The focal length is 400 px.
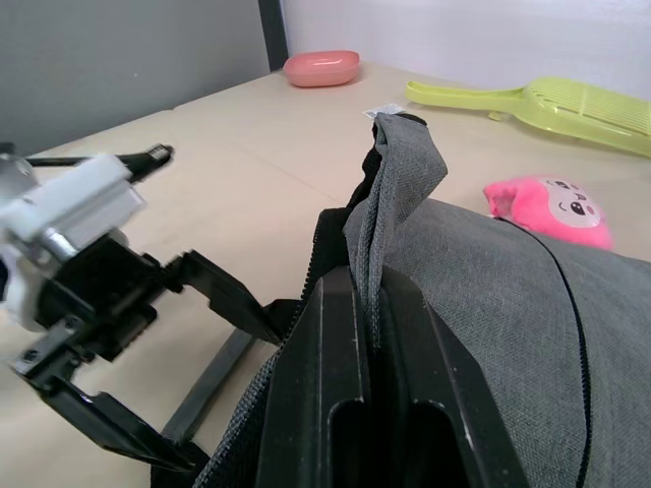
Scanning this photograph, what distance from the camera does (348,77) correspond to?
718mm

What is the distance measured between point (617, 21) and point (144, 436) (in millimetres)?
761

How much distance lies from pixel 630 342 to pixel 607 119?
0.459 meters

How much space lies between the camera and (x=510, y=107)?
534 millimetres

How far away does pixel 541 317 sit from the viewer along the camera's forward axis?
0.388ft

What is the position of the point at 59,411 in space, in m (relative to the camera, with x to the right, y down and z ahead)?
(-0.110, 0.070, 0.163)

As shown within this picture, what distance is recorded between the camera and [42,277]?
17.0cm

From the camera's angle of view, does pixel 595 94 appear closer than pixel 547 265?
No

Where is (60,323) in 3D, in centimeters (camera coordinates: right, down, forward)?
(-11.8, 3.7, 17.7)

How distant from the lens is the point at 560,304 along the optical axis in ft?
0.414

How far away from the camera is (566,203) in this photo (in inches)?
12.59

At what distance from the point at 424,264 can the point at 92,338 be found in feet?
0.522

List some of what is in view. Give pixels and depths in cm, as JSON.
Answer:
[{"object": "pink plush toy", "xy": [544, 208], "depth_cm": 31.7}]

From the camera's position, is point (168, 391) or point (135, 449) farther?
point (168, 391)

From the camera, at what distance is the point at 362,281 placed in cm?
8.1

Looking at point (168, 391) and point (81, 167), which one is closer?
point (81, 167)

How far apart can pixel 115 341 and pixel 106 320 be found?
0.018 m

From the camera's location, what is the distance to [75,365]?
0.175m
